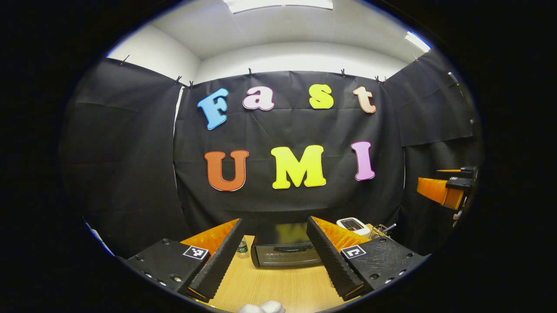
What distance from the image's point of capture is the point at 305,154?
897 millimetres

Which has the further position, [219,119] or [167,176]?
[219,119]

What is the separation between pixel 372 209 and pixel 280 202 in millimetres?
701

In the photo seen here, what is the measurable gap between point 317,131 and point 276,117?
0.969 feet

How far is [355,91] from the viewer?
850 mm

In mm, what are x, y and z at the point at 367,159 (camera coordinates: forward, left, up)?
(828, -638, 6)

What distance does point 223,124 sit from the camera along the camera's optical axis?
0.914 meters

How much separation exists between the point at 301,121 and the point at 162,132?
982 mm

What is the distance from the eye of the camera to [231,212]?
83.4 cm

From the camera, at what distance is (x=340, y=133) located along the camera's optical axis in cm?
88.5

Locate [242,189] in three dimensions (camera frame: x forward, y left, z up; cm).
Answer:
(86.2, 22.4, -21.5)

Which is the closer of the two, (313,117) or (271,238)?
(271,238)

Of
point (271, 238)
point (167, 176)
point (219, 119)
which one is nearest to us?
point (271, 238)

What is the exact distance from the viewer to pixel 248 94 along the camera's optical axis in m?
0.934

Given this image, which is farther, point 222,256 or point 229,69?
point 229,69

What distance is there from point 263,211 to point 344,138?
0.781 m

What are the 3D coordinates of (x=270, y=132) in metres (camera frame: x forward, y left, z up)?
(0.905, 0.045, 0.206)

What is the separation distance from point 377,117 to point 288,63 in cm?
94.9

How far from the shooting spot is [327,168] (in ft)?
2.882

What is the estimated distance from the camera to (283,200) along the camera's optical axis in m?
0.843

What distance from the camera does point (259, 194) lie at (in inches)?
33.73

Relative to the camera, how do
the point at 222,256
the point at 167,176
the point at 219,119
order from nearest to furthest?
the point at 222,256 → the point at 167,176 → the point at 219,119

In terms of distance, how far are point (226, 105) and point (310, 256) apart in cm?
114.8
